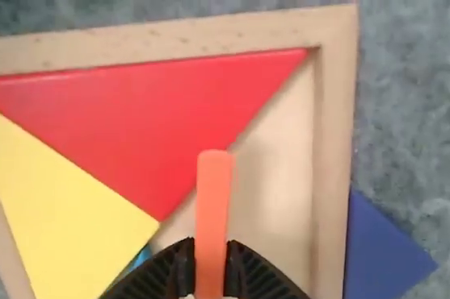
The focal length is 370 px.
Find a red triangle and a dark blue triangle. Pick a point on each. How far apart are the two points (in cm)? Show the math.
Red triangle: pixel (142, 113), depth ≈ 11.4 cm
Dark blue triangle: pixel (381, 261), depth ≈ 14.0 cm
Difference across the image ≈ 10.0 cm
Depth difference = 14.0 − 11.4 = 2.6 cm
Straight-line distance = √(difference across the image² + depth difference²) = √(10.0² + 2.6²) = 10.3 cm
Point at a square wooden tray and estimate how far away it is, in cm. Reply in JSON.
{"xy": [331, 122], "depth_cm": 11.8}
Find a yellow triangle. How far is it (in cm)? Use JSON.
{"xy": [61, 226], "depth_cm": 12.9}
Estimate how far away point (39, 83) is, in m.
0.110
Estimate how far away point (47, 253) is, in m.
0.134
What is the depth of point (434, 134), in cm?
12.8
